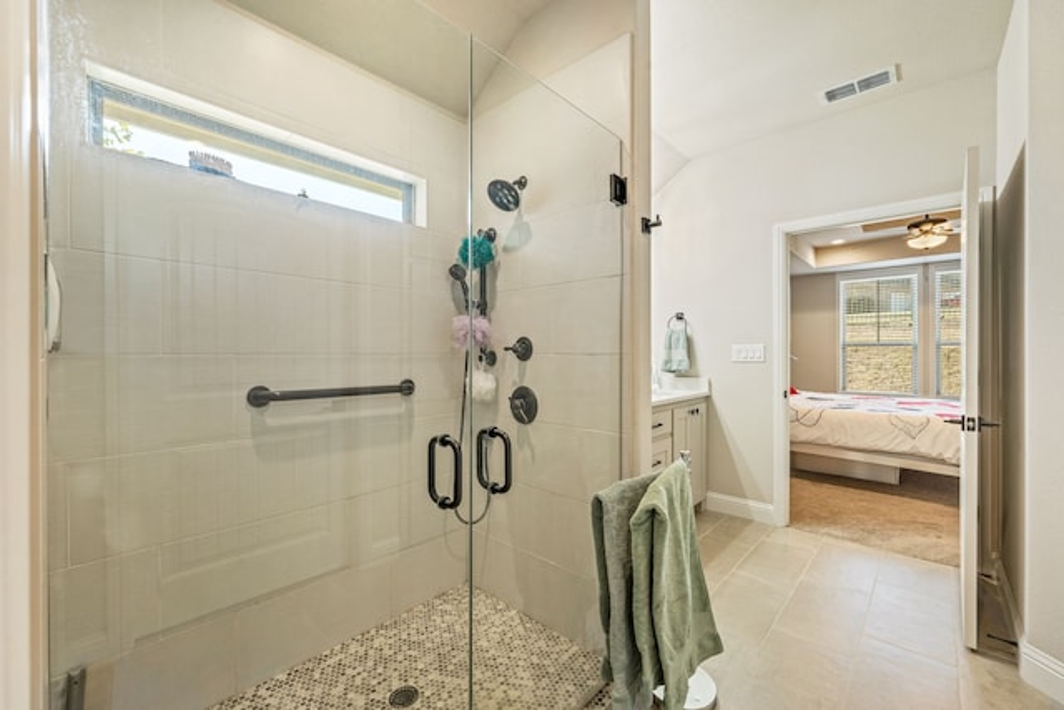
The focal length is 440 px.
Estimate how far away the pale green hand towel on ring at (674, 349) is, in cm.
336.9
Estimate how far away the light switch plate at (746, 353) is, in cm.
308.2
